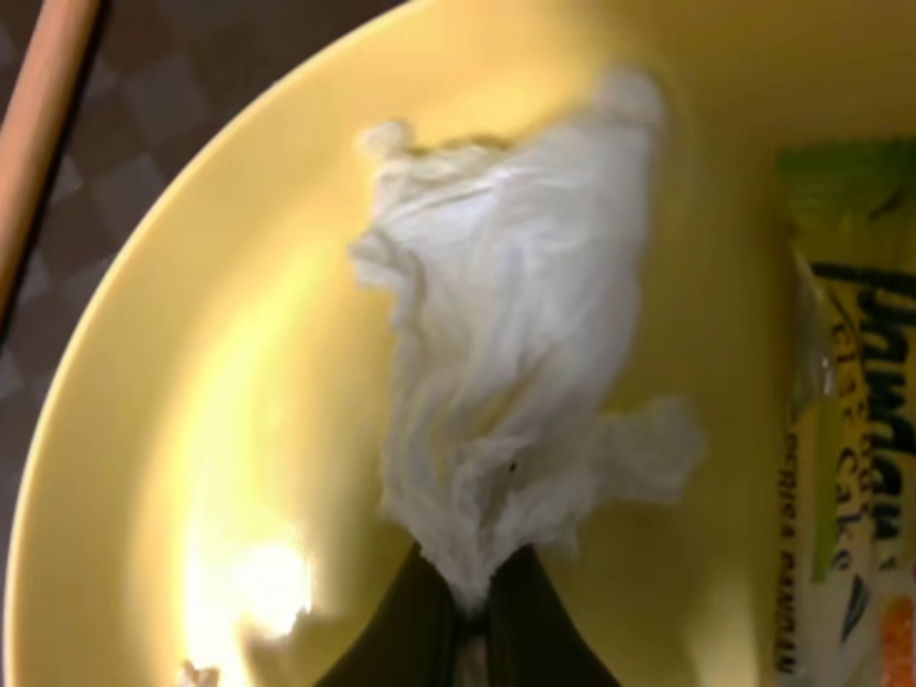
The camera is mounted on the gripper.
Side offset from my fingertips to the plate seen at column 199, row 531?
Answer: 4.0 cm to the left
